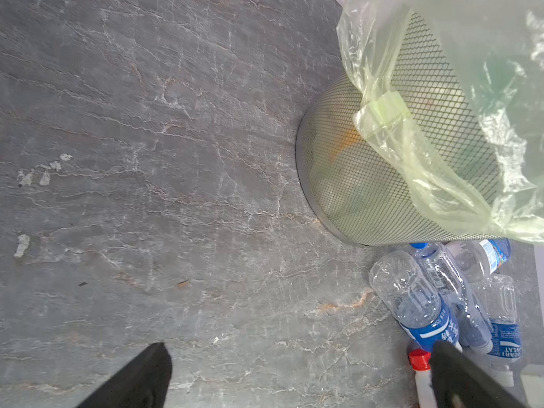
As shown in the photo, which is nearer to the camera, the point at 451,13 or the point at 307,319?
the point at 451,13

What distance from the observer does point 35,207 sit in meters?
0.214

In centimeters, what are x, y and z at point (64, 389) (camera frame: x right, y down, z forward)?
(-14.6, 12.4, 19.8)

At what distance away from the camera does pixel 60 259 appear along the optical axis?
0.213 m

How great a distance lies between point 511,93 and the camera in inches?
4.32

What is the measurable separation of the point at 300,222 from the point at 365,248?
4.33 inches

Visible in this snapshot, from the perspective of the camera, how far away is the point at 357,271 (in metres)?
0.341

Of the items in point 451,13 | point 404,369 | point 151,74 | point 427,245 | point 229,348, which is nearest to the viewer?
point 451,13

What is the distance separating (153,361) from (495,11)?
183mm

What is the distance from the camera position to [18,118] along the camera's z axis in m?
0.222

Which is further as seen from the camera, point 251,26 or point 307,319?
point 251,26

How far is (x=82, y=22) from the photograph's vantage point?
25.8cm

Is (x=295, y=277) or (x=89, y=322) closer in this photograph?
(x=89, y=322)

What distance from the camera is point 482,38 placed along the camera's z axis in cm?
11.0

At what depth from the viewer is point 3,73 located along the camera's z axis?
0.736 feet

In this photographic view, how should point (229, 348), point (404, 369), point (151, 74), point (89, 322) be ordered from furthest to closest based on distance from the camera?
point (404, 369) → point (151, 74) → point (229, 348) → point (89, 322)

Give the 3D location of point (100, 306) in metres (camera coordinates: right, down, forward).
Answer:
(-0.133, 0.075, 0.217)

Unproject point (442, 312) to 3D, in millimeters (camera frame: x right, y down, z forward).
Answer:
(215, 127, 308)

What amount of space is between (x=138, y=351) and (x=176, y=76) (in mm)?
245

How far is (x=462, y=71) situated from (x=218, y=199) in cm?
22.2

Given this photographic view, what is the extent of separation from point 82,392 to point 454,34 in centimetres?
31.2

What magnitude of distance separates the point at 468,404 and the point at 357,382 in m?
0.282

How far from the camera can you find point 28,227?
0.210 m
